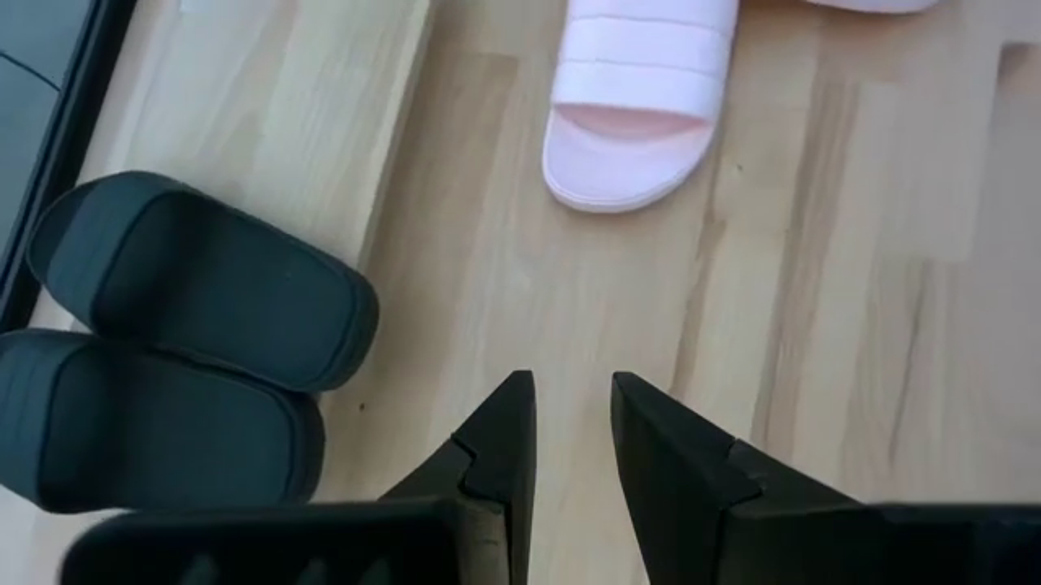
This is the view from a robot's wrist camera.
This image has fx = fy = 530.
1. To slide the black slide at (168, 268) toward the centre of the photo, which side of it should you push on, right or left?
Left.
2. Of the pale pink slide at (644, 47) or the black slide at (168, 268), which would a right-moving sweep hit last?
The pale pink slide.
